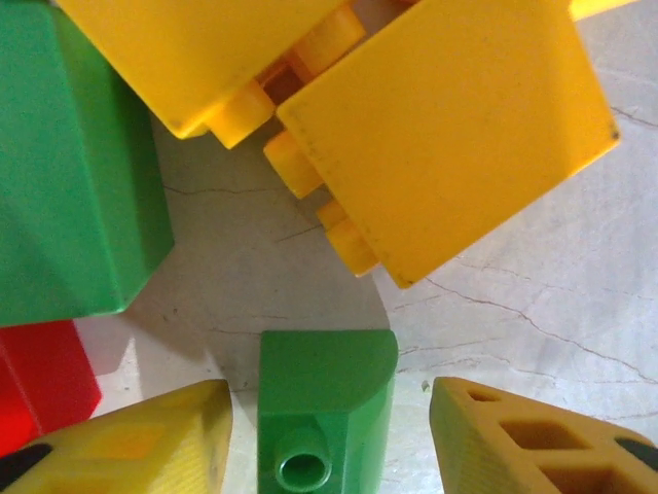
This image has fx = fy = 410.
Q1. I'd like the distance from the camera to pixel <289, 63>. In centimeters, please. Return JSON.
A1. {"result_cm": 5.7}

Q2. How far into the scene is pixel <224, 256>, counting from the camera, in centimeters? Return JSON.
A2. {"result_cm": 8.8}

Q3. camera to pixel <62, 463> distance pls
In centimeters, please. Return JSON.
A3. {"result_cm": 5.8}

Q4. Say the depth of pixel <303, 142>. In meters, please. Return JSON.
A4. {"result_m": 0.052}

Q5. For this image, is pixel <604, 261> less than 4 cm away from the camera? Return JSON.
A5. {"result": false}

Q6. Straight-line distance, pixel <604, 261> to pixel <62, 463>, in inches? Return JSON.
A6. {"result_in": 4.7}

